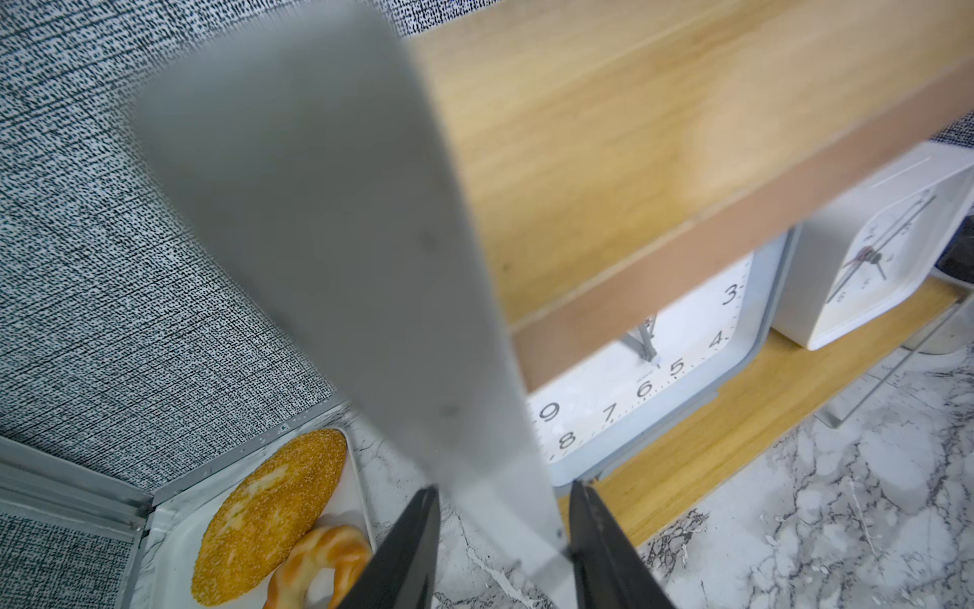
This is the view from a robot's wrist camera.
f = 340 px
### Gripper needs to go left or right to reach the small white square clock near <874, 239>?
Confirmed: right.

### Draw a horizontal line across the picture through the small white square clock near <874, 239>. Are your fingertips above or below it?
The fingertips appear below the small white square clock near <874, 239> in the picture.

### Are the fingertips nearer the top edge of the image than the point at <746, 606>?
Yes.

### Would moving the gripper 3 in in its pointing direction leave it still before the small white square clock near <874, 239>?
Yes.

